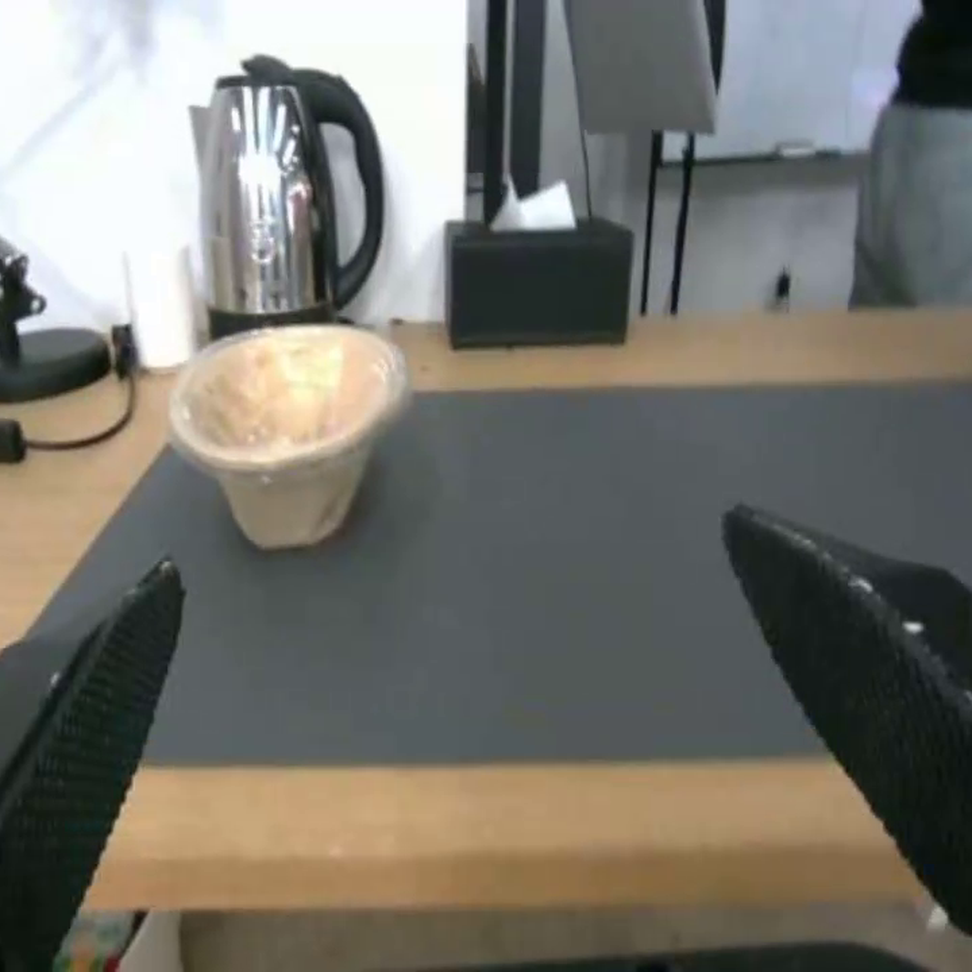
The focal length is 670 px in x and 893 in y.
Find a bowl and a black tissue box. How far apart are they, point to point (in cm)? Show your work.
Bowl: pixel (280, 409), depth ~ 47.3 cm
Black tissue box: pixel (544, 285), depth ~ 71.6 cm
Gap in the image plane ~ 27.5 cm
Depth gap = 71.6 - 47.3 = 24.3 cm
Distance = sqrt(gap in the image plane**2 + depth gap**2) = sqrt(27.5**2 + 24.3**2) = 36.7 cm
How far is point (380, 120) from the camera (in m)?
0.78
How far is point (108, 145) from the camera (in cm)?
79.4
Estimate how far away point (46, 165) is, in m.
0.80
